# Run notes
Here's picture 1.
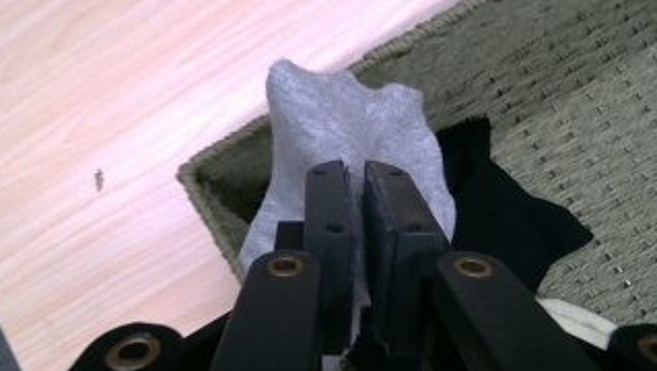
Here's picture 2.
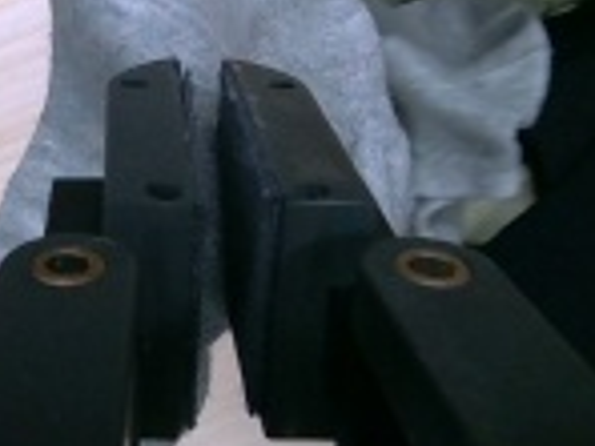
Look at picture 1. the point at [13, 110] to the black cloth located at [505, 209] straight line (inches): 14.0
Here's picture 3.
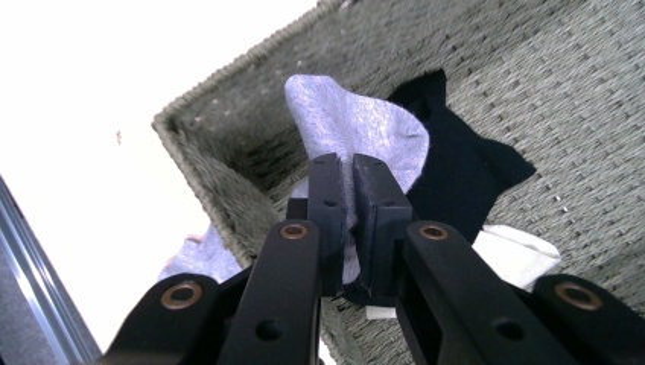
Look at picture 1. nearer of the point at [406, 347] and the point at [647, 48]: point at [406, 347]
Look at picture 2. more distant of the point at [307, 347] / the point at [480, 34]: point at [480, 34]
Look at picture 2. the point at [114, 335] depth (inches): 2.7
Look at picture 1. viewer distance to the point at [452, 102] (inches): 12.0
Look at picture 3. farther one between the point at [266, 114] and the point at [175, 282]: point at [266, 114]
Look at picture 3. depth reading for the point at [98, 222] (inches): 11.1
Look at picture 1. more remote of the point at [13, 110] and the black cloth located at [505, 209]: point at [13, 110]
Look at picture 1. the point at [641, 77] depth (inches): 11.8
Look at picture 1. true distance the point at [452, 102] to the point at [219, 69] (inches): 6.5
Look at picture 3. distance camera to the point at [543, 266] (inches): 9.2
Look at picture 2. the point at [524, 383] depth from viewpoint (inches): 2.7
